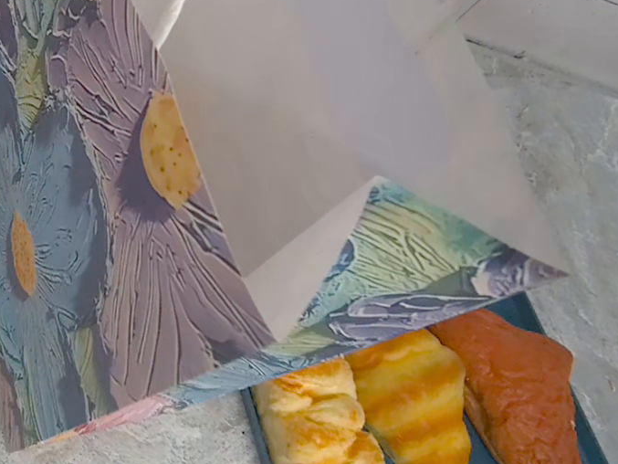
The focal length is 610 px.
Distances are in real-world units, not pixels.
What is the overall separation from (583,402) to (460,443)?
181mm

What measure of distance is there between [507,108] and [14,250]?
0.562m

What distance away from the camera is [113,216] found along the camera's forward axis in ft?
0.556

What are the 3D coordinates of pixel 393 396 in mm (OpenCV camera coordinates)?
(45, 95, 446)

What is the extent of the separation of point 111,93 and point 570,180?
24.73 inches

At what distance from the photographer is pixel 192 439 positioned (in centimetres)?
40.2

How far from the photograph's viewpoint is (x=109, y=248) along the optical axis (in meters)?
0.176

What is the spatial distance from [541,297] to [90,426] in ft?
1.596

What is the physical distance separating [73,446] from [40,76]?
237 millimetres

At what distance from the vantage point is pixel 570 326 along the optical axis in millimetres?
636

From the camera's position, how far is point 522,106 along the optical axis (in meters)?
0.729

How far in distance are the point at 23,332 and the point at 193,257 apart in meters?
0.166

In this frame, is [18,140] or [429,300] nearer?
[429,300]

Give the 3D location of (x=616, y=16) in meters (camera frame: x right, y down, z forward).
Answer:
(0.287, -0.208, 0.763)

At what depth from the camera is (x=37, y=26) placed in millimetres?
194

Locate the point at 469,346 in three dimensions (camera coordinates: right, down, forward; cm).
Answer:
(9.9, 7.1, 50.8)

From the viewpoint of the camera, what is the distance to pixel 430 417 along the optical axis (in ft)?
1.487

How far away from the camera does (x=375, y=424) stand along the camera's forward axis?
449 mm

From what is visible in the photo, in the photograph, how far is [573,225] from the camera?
0.695 m
